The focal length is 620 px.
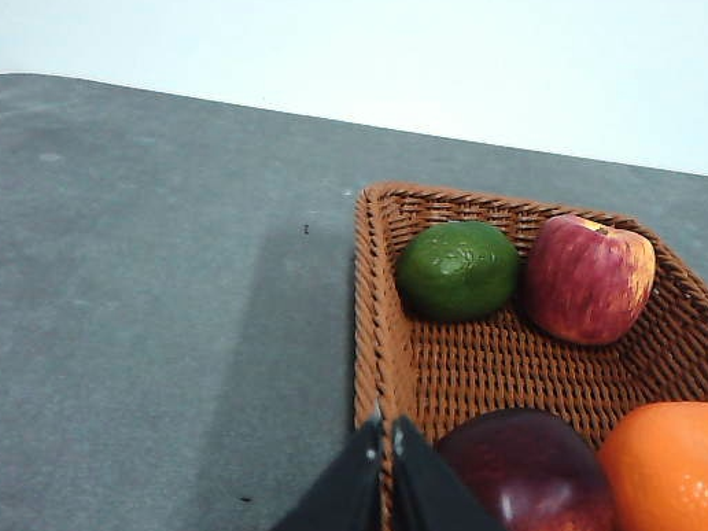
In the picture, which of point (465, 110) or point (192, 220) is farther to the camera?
point (465, 110)

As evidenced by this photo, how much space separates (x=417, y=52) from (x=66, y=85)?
1.235ft

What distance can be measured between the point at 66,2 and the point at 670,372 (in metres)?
0.67

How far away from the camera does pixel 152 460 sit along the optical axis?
26.8 cm

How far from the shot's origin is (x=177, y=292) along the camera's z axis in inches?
14.96

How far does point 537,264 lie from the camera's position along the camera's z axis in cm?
35.2

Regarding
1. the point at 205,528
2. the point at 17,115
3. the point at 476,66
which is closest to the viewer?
the point at 205,528

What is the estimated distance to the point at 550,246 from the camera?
1.136 feet

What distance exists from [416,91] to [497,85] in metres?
0.09

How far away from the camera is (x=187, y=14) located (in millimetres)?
675

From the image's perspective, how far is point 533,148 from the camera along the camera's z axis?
73.9 cm

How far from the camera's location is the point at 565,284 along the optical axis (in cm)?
33.6

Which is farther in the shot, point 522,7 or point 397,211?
point 522,7

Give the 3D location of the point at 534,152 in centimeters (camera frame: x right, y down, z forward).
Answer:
(21.5, -13.4, 73.8)

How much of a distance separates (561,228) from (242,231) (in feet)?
0.75

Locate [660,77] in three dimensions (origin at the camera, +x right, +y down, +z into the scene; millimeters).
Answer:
(345, -212, 693)

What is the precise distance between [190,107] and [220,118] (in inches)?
1.67

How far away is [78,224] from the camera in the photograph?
43.6 centimetres

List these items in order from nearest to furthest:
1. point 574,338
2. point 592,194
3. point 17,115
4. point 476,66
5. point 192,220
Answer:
point 574,338 < point 192,220 < point 17,115 < point 592,194 < point 476,66

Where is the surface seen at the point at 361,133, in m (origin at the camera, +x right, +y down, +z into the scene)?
(0.009, -0.147, 0.704)

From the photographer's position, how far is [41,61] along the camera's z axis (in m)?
0.70

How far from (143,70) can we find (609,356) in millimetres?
578

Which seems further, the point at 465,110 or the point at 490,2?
the point at 465,110
